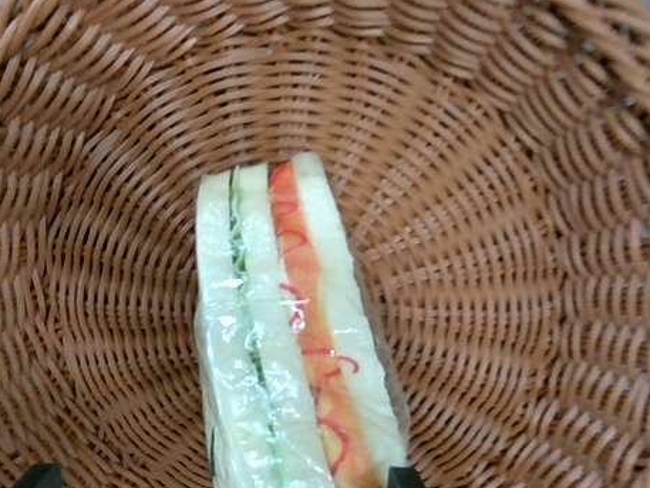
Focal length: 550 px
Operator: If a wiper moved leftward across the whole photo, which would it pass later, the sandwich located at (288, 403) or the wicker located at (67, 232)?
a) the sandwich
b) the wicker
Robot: b
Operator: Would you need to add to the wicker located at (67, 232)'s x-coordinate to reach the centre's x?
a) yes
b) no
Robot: a
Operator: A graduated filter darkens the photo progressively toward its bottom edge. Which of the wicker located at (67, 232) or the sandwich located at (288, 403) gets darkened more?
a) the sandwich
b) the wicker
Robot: a
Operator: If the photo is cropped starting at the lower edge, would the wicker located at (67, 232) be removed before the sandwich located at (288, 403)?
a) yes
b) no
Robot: b
